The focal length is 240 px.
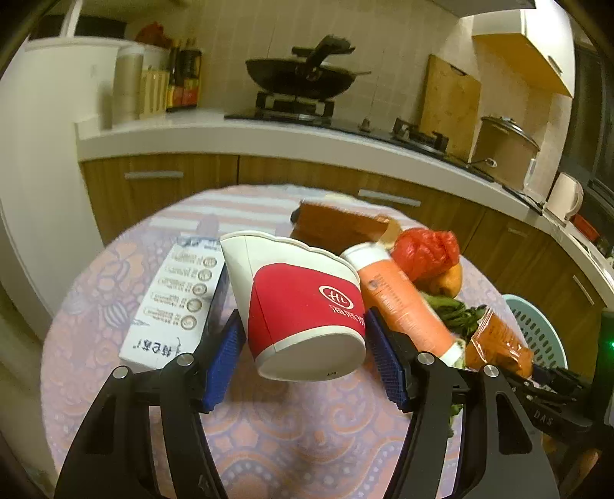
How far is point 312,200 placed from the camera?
0.375 m

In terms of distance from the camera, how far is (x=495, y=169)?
589mm

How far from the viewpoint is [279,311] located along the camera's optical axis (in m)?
0.094

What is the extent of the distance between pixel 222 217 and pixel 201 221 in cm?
2.9

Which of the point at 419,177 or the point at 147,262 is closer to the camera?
the point at 147,262

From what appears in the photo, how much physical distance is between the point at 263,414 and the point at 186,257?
136 mm

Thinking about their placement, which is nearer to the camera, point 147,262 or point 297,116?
point 147,262

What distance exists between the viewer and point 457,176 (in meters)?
0.408

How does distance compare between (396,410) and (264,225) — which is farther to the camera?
(264,225)

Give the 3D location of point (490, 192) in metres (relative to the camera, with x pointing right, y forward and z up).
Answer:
(0.445, 0.429, 0.150)

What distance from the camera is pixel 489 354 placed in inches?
6.56

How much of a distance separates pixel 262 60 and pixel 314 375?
0.616 m

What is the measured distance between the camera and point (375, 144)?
15.60 inches

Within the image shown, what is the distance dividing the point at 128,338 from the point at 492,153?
39.13 inches

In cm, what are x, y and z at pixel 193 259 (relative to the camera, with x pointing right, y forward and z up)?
(-9.3, 17.8, -0.4)

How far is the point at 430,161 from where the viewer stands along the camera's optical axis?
1.342ft

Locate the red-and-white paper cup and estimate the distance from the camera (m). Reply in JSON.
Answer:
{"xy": [303, 303], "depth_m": 0.096}

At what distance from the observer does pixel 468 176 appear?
1.378 feet
